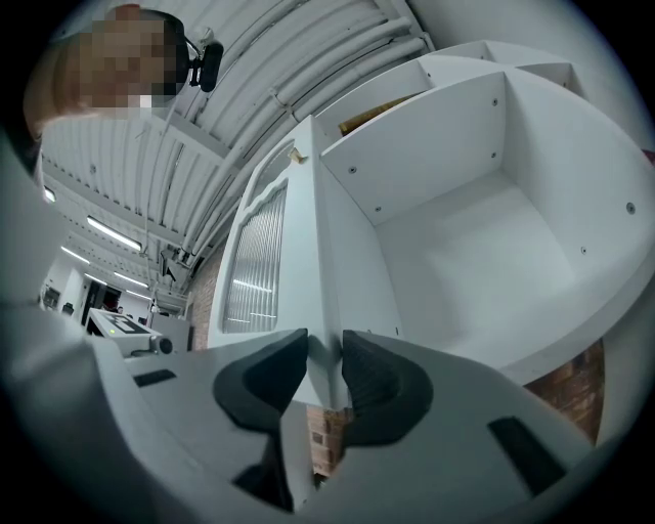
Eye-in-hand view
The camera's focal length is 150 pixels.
I want to know how far the surface at (333, 121) is from the surface at (376, 172).
=> 317mm.
Depth reading at the surface at (402, 232)?
=> 358mm.
Distance from the surface at (207, 266) to the surface at (211, 220)?
=> 911mm.
